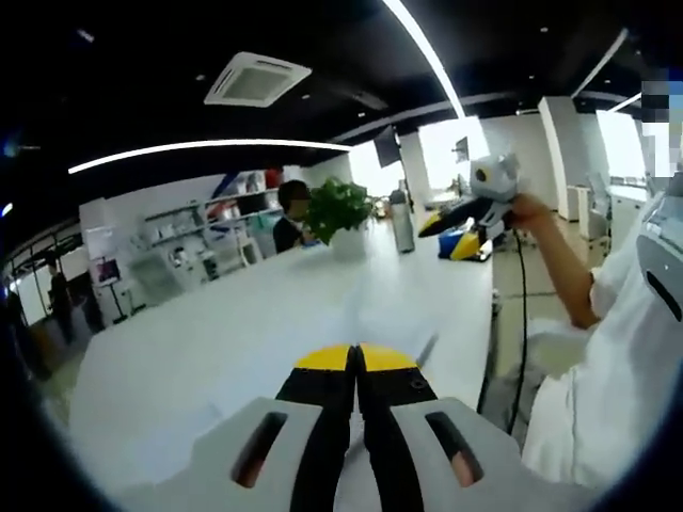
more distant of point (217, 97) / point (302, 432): Point (217, 97)
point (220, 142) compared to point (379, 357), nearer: Point (379, 357)
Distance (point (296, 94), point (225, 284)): 3.35 meters
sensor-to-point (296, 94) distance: 2.93 meters
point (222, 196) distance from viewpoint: 4.74 meters
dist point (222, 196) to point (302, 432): 5.80 meters
